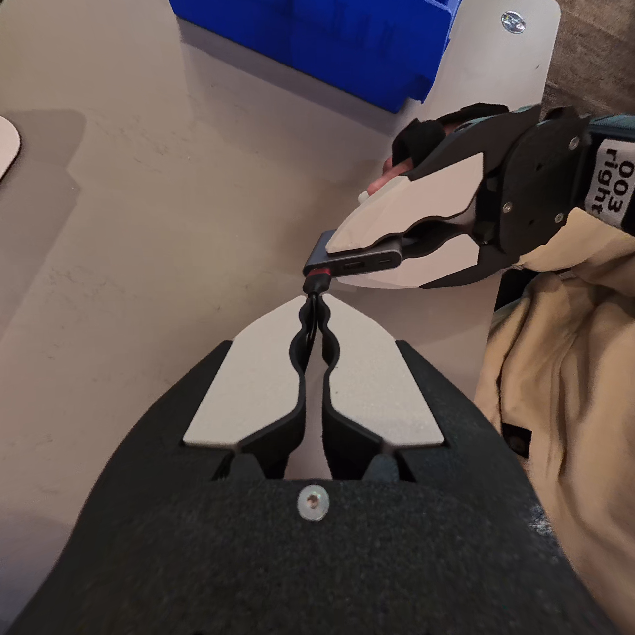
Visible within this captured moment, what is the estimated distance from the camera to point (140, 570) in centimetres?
4.1

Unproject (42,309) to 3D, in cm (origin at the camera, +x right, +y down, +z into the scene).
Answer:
(-23.5, -0.7, 22.8)

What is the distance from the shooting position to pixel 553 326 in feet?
1.194

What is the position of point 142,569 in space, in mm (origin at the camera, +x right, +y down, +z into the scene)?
(-27, 39, 41)

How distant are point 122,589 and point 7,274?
31.2 centimetres

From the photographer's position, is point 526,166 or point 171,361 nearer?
point 526,166

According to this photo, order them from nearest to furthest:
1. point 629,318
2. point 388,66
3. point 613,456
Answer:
point 388,66 < point 613,456 < point 629,318

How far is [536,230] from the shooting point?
165 millimetres

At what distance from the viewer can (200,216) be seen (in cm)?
25.9

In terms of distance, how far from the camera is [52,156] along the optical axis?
248mm

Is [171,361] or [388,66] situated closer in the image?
[171,361]

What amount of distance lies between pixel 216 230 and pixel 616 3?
2719 millimetres

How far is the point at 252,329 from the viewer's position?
100 millimetres

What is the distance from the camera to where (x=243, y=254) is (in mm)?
259

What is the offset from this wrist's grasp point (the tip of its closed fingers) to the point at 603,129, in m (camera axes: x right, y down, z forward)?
(0.152, -0.090, -0.003)

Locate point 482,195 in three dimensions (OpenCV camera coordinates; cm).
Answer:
(9.9, -7.3, 16.0)

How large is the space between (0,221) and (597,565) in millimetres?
673

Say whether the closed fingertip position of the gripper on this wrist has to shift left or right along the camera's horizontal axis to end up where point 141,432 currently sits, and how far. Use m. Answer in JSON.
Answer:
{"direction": "left", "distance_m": 0.042}

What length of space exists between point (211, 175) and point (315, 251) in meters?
0.177

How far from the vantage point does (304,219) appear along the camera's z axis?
273 millimetres

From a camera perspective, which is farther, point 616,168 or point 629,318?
point 629,318

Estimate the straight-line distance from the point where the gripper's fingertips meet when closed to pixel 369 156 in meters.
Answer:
0.233

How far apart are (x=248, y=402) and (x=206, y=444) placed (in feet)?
0.046

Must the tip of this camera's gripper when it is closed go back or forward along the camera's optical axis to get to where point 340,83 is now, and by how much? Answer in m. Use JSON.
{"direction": "forward", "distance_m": 0.150}

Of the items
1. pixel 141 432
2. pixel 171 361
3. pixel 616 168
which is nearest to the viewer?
pixel 141 432

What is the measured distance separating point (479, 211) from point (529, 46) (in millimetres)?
384

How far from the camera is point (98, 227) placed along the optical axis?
0.801ft
